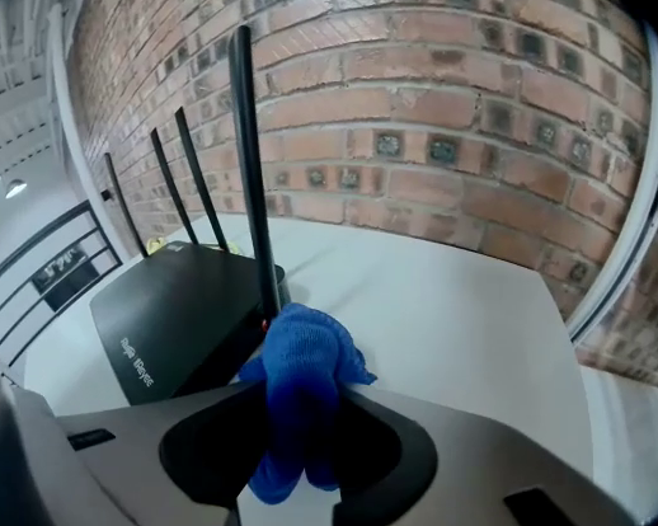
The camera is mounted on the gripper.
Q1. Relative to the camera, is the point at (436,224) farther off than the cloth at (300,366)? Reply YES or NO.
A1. YES.

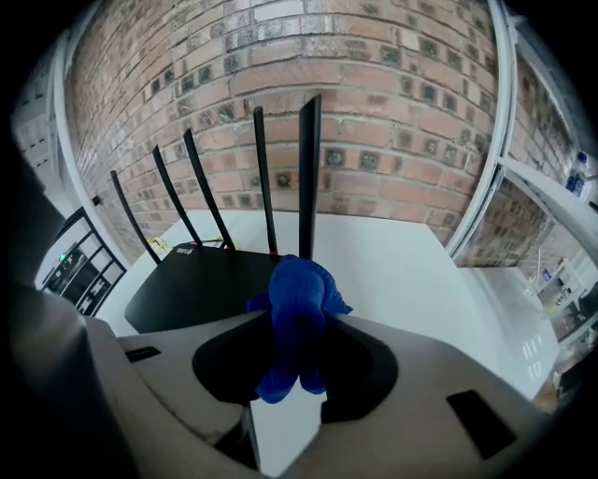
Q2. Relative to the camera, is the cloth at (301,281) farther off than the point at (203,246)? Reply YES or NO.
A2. NO.

